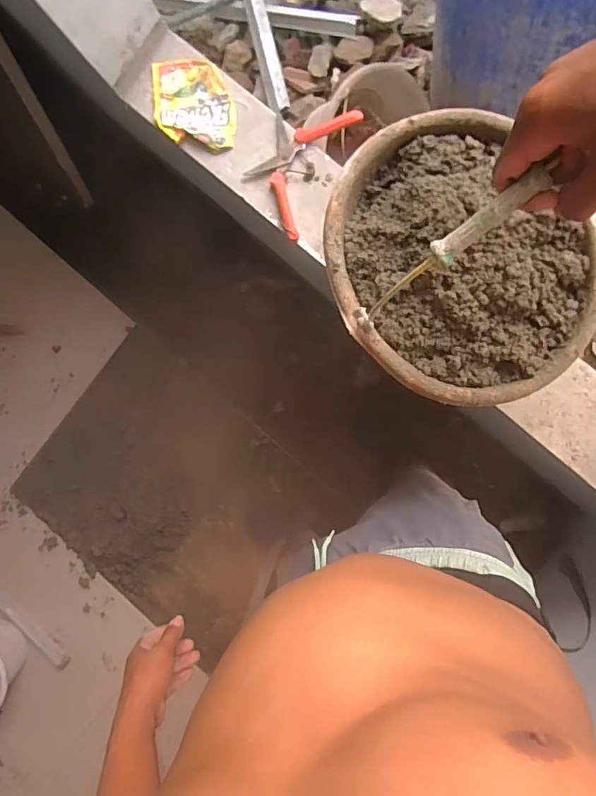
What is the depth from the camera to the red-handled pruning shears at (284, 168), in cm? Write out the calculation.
Edges: (360, 111), (289, 240)
Physical size across the view ≈ 20.8 cm
Apparent size = √((360 - 289)² + (240 - 111)²) = 147 px
Focal length ≈ 480 px
Distance from the camera = focal length × physical size / apparent size = 480 × 20.8 / 147 = 67.9 cm
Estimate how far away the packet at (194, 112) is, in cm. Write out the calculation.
Edges: (207, 61), (208, 149)
Physical size across the view ≈ 12.8 cm
Apparent size = √((208 - 207)² + (149 - 61)²) = 88 px
Distance from the camera = focal length × physical size / apparent size = 480 × 12.8 / 88 = 69.8 cm
